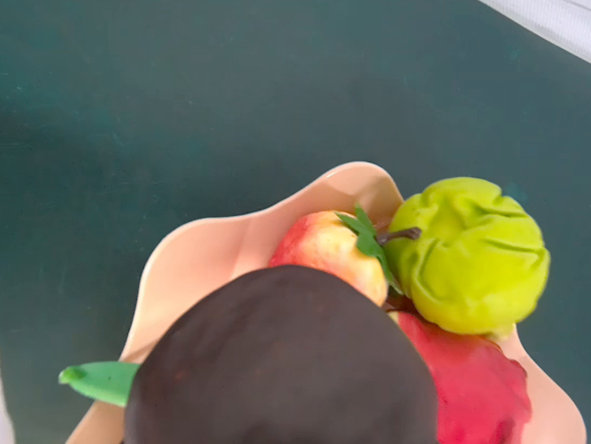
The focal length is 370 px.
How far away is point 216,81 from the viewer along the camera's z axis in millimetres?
234

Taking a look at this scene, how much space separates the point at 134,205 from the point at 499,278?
0.610 feet

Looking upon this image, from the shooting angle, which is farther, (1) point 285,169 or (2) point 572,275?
(2) point 572,275

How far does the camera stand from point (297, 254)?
5.67 inches

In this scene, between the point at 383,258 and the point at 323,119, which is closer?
the point at 383,258

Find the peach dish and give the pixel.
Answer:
(200,259)

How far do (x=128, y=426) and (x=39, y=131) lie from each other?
19.2 cm

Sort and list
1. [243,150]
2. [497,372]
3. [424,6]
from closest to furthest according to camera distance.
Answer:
[497,372]
[243,150]
[424,6]

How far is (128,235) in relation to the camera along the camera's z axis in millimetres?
206

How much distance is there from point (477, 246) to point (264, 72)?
16.7 cm

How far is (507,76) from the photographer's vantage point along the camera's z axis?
1.022 feet

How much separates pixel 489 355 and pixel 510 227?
0.050m

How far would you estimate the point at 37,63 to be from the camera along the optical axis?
20.1cm

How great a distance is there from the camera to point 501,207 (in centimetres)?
15.8

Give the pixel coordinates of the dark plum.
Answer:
(280, 395)

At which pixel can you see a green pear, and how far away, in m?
(472, 259), 0.149 m

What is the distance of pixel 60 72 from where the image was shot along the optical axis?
205mm

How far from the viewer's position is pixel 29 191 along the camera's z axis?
192 millimetres

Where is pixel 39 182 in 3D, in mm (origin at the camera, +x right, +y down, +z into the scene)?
(-142, -21, 195)

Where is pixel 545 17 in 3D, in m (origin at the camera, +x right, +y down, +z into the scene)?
(0.209, -0.161, 0.327)
